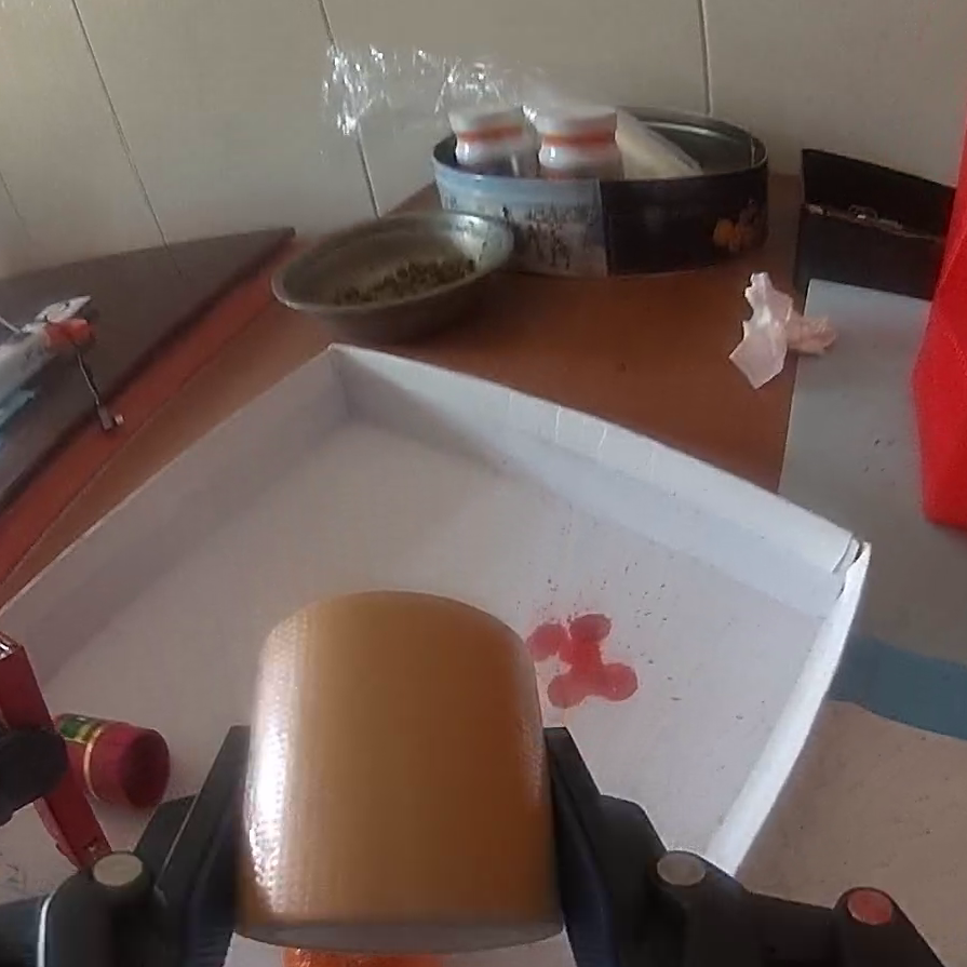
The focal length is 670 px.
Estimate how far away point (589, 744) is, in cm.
19.6
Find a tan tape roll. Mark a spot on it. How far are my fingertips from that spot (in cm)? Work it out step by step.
Where the fingertips would meet: pixel (405, 749), depth ≈ 12.9 cm
Tan tape roll: pixel (395, 798), depth ≈ 8.1 cm
Forward = object depth - fingertip depth = 8.1 - 12.9 = -4.8 cm
Right of the fingertips ≈ -0.2 cm
Down from the fingertips ≈ -0.7 cm
Total distance = √(forward² + right² + down²) = √((-4.8)² + (-0.2)² + (-0.7)²) = 4.9 cm
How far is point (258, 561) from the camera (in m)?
0.28
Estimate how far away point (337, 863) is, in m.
0.08
